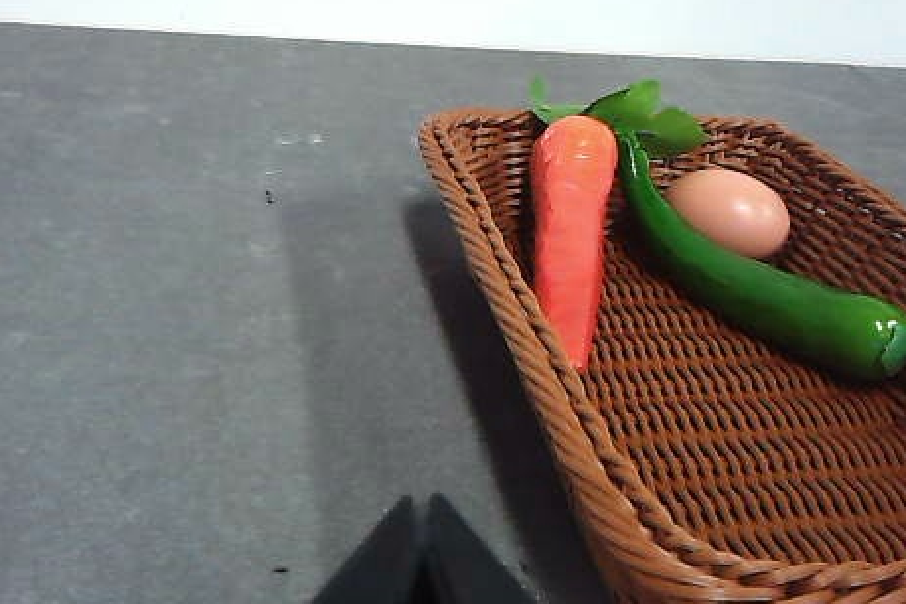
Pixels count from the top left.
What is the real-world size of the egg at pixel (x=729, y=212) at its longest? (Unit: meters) 0.056
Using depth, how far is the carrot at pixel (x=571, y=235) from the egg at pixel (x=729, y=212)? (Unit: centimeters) 9.3
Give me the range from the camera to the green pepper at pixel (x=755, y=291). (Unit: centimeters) 37.1
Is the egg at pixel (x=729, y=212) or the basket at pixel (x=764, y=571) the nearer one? basket
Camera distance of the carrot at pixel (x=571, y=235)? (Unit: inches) 14.4
